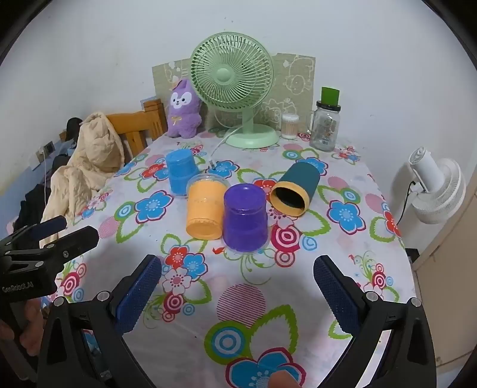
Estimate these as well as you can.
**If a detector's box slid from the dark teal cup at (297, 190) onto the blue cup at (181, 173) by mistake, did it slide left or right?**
left

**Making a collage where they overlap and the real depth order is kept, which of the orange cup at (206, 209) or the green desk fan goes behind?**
the green desk fan

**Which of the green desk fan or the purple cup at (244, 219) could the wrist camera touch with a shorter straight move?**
the purple cup

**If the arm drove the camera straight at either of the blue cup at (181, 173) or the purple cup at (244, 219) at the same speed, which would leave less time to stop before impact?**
the purple cup

